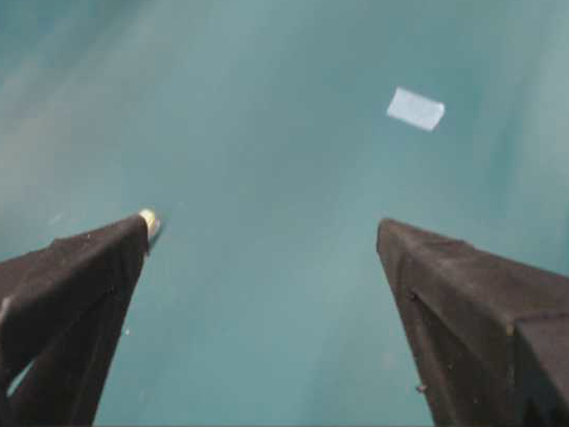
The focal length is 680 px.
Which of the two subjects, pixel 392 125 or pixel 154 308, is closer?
pixel 154 308

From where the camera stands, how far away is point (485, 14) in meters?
0.381

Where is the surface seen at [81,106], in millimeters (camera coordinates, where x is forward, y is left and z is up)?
(296, 89, 47)

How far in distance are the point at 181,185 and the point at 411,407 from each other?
134 mm

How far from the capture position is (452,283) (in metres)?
0.109

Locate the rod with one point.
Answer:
(149, 221)

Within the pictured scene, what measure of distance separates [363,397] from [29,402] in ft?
0.593

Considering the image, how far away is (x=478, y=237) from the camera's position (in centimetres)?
32.1

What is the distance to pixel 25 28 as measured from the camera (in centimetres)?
30.4

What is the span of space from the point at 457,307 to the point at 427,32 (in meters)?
0.285

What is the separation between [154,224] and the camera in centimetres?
27.9

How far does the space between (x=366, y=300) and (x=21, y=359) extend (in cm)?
21.2

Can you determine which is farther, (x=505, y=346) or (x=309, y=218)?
(x=309, y=218)

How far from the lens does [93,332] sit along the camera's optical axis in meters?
0.129

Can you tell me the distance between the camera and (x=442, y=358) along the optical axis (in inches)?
4.92

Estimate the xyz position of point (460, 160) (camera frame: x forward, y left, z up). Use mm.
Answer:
(336, -86, 26)

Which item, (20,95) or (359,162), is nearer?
(20,95)

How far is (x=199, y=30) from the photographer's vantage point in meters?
0.328
